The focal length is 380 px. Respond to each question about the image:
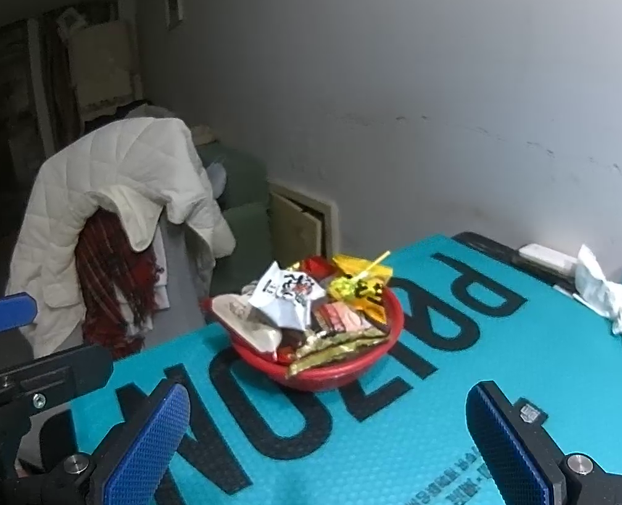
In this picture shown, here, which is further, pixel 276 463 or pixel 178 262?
pixel 178 262

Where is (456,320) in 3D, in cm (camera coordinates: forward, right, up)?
(44.3, 18.1, -8.4)

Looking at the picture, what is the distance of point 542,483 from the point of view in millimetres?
61

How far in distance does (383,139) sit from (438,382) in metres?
0.613

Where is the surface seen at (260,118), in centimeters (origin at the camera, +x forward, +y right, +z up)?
(128.2, -18.0, 47.5)

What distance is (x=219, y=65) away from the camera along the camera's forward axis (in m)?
1.444

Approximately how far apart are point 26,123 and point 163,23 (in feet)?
6.071

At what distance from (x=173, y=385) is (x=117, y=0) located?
3679 mm

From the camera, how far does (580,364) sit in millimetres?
344

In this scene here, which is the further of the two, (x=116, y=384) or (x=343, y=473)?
(x=116, y=384)

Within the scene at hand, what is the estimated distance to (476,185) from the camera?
25.88 inches

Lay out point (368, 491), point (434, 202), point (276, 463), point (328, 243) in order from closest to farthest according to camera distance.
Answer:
point (368, 491), point (276, 463), point (434, 202), point (328, 243)

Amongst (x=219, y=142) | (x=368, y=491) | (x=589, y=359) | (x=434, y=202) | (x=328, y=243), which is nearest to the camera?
(x=368, y=491)

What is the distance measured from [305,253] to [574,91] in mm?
908

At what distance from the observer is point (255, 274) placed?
4.337 feet

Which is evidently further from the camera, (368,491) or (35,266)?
(35,266)

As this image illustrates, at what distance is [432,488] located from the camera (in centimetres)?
25.4

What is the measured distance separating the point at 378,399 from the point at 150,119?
0.767 meters

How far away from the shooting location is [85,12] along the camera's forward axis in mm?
2370

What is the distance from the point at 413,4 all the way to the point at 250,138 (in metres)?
0.882

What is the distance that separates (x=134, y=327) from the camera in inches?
32.96

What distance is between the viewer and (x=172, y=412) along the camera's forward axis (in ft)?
0.322

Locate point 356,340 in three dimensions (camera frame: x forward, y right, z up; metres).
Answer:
(0.330, 0.040, -0.078)
